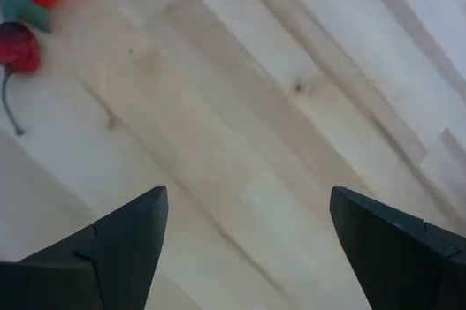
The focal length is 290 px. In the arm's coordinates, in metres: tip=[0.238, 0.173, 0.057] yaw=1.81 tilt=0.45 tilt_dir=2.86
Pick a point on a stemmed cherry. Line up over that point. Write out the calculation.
Stemmed cherry: pixel (12, 43)
Going straight down, the gripper lands at: (220, 182)
Gap right in the picture: about -0.106 m
Gap up in the picture: about 0.069 m
Picture right, in the arm's axes = (cos(yaw), sin(yaw)) = (cos(1.81), sin(1.81)) = (-0.237, 0.972)
Picture up, in the arm's axes = (-sin(yaw), cos(yaw)) = (-0.972, -0.237)
Move = gap right * picture right + gap up * picture up = -0.106 * (-0.237, 0.972) + 0.069 * (-0.972, -0.237) = (-0.042, -0.119) m
Target = tip + move = (0.238, 0.173) + (-0.042, -0.119) = (0.196, 0.054) m
Length of the move = sqrt((-0.042)^2 + (-0.119)^2) = 0.126 m
Lined up before moving (within 0.02 m)? 0.126 >= 0.02, so no
